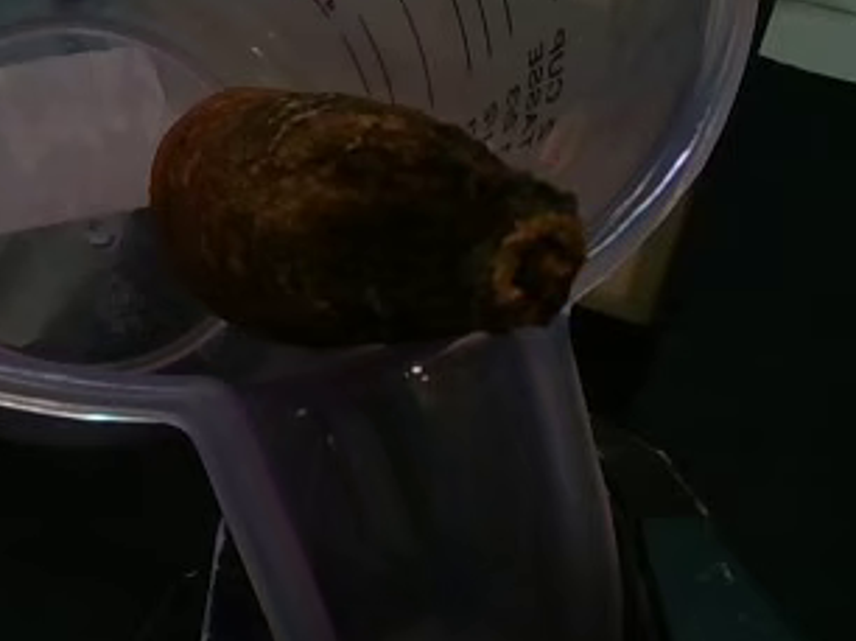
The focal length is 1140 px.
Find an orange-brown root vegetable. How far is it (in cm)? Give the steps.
Location: (362, 216)
Edges: (358, 347), (376, 101)
Span in pixels = √((376 − 358)² + (347 − 101)²) = 247 px
Real span ≈ 1.6 cm
Depth = focal length × real span ÷ span in pixels = 1140 × 1.6 ÷ 247 = 7.4 cm
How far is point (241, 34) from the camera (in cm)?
17.2
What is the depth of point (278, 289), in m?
0.075
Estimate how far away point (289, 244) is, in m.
0.072
